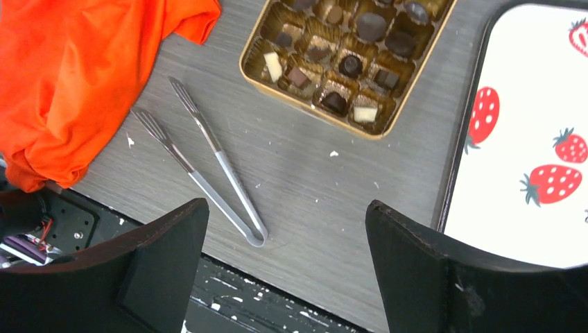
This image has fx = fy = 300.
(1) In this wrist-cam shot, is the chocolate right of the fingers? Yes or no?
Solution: yes
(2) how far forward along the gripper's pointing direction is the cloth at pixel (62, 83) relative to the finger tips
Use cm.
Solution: 23.0
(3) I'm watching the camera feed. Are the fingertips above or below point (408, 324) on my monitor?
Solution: above
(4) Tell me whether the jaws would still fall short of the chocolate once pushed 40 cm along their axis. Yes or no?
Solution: no
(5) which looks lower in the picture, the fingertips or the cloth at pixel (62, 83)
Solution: the fingertips
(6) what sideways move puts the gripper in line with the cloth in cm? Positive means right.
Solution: -27.1
